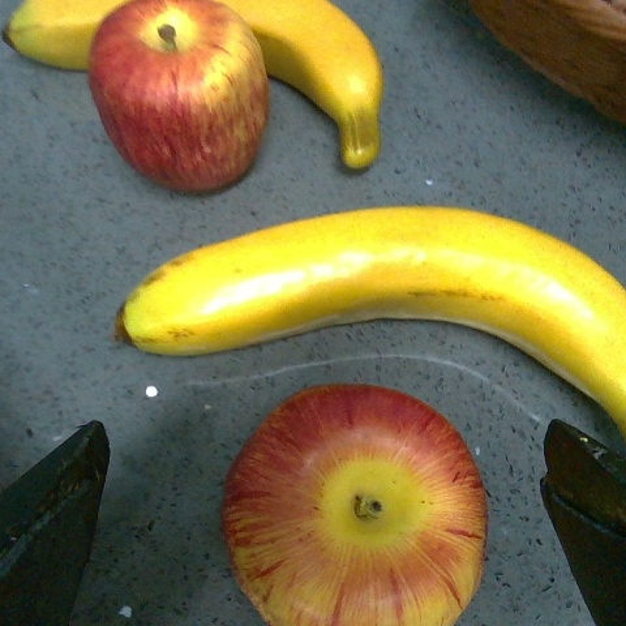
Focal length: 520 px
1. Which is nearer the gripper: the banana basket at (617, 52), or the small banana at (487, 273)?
The small banana
